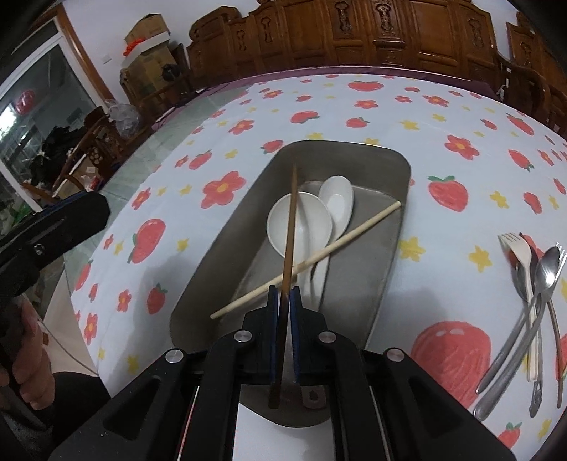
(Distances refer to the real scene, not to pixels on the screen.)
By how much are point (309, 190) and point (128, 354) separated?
0.927ft

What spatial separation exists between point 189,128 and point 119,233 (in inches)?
14.05

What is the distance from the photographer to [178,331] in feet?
0.42

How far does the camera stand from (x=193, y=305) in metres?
0.14

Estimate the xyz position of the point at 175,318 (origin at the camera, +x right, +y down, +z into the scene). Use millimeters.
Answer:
(-74, 60, 130)

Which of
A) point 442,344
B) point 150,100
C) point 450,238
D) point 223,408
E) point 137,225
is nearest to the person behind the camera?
point 223,408

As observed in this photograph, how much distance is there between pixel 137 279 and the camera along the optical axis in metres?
0.24

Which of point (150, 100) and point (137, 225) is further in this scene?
point (150, 100)

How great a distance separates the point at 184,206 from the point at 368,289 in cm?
26.5

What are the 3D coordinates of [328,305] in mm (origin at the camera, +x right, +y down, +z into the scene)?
(34, 57, 157)

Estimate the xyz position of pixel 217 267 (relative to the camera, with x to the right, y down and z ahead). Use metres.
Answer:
(-0.051, 0.029, 0.162)

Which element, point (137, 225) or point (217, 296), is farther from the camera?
point (137, 225)

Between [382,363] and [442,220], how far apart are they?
0.17m

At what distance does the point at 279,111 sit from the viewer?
0.39m

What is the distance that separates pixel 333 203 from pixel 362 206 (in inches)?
1.24

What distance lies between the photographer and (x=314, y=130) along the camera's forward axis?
0.31 m

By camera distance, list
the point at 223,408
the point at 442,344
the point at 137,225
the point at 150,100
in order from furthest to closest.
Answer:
the point at 150,100
the point at 137,225
the point at 442,344
the point at 223,408

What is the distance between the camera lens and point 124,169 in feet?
1.85

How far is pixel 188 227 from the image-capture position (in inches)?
10.37

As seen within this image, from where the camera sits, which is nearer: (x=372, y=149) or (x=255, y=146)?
(x=372, y=149)

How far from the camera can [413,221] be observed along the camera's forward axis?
178mm

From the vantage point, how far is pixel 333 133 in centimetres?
29.4

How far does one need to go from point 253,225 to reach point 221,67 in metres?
1.67
